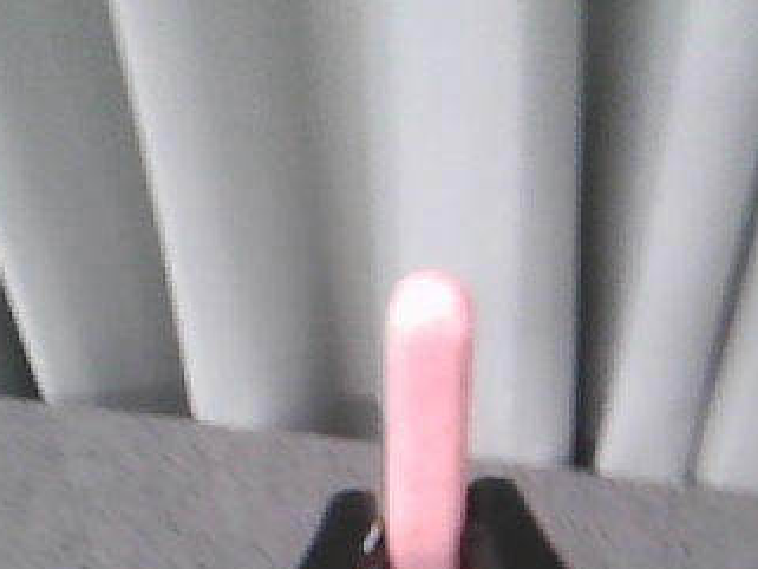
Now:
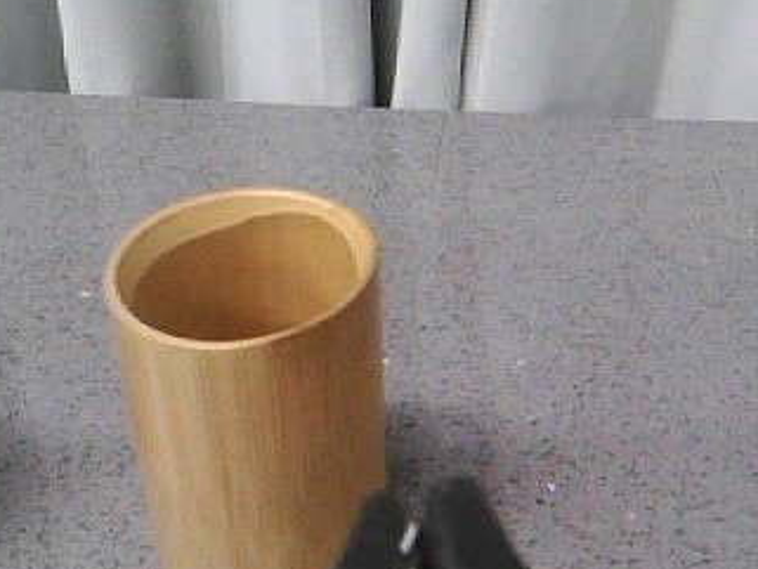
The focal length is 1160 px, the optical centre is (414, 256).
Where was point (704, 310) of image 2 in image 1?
out of view
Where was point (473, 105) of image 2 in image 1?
[712, 480]
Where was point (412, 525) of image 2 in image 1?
on the gripper
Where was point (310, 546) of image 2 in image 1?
out of view
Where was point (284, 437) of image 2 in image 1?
out of view
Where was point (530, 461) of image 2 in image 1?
out of view
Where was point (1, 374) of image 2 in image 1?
out of view
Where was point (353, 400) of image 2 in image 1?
out of view
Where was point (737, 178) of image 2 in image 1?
out of view
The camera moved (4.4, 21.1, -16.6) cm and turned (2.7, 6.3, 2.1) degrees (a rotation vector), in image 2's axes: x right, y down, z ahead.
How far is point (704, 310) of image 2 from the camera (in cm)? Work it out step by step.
Same point in image 1: out of view, so can't triangulate
Estimated depth ≈ 53.1 cm
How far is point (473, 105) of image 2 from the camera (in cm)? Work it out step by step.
Same point in image 1: (712, 480)
Lens distortion: small
Without the rotation = (712, 480) rotated by (-2.7, -6.3, -2.1) degrees = (590, 523)
Shift in y = 523 - 105 = 418 px
Pixels from centre = 523 - 256 = 267 px
Depth = (focal length * move down - pixels from centre * move ahead) / shift = (1160 * 21.1 - 267 * (-16.6)) / 418 = (24476 - (-4432.2)) / 418 = 28908.2 / 418 = 69.2 cm
